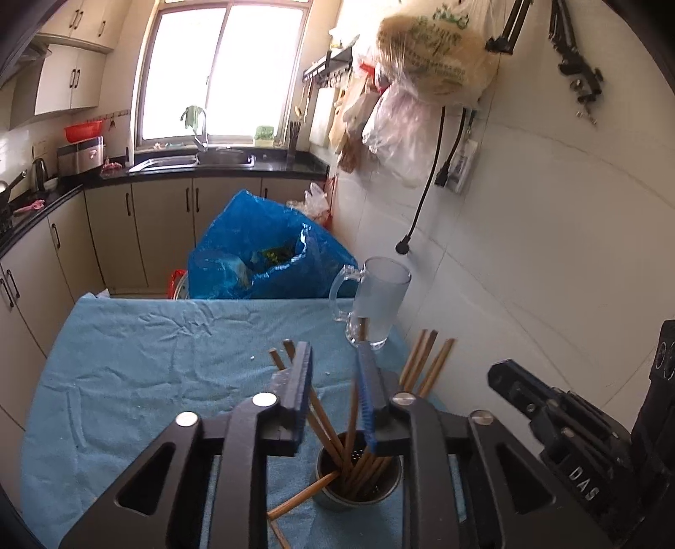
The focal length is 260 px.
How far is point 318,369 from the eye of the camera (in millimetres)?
402

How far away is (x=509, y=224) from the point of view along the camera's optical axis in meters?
0.366

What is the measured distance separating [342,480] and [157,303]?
0.451 meters

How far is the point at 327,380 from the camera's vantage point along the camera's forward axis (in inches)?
15.22

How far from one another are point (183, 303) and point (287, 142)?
1.515 meters

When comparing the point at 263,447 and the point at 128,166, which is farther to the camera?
the point at 128,166

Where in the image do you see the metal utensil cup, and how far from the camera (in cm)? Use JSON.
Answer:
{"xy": [359, 481], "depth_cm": 21.0}

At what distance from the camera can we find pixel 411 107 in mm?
484

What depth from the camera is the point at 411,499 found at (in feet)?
0.149

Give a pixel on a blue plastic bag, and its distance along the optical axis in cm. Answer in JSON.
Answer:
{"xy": [260, 261], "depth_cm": 75.6}

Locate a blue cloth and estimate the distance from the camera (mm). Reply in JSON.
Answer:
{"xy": [139, 371], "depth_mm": 303}

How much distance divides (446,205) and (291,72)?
1617 mm

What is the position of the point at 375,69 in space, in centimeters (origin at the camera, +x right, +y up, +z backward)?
(10.5, 54.9, -49.7)

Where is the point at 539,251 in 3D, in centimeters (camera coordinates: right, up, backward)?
(32.0, 4.9, -31.1)

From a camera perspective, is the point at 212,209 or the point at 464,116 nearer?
the point at 464,116

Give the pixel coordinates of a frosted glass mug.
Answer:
[378, 305]

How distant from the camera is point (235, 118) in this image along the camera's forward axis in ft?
4.801

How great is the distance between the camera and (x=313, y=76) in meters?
1.168

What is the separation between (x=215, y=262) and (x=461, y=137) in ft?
2.194

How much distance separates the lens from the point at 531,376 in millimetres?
118

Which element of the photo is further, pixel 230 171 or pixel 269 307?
pixel 230 171
